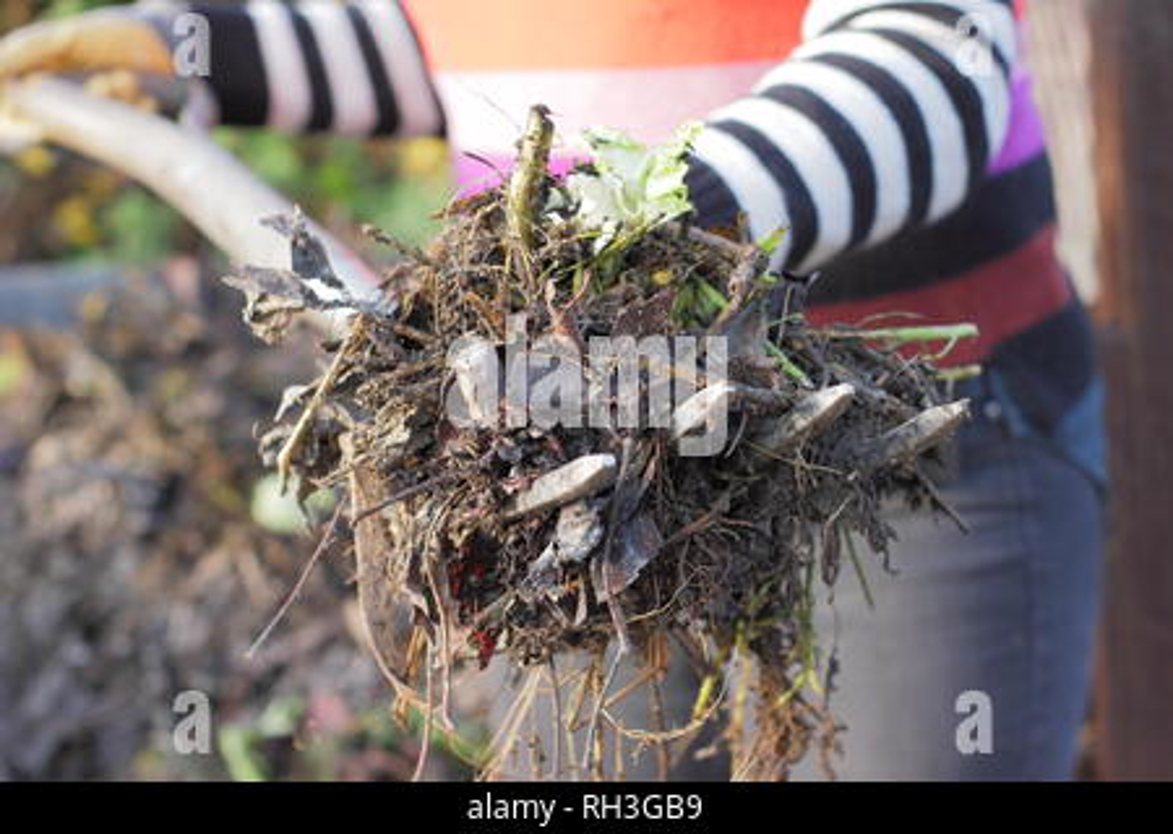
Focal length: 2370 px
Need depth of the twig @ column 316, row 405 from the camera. 1.2 m.
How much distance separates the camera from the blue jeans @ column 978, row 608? 1.6 m.
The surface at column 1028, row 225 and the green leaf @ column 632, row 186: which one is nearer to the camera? The green leaf @ column 632, row 186.
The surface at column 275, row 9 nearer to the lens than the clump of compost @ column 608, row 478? No.
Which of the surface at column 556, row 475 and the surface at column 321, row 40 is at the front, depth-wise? The surface at column 556, row 475.
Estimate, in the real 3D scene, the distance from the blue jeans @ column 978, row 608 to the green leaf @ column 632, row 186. 0.5 m.
